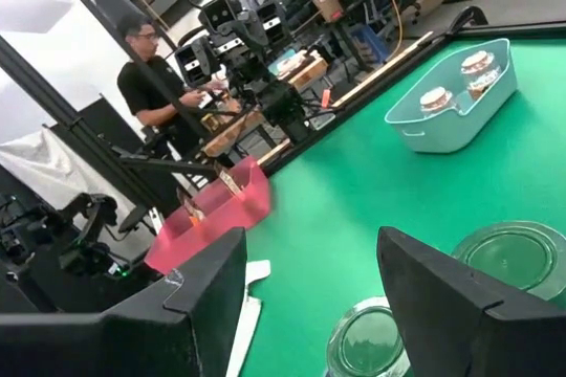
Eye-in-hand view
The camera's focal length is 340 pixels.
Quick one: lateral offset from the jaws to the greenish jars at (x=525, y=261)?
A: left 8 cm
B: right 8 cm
B

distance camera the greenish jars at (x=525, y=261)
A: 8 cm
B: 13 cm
B

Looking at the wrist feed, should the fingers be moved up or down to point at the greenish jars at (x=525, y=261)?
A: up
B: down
B

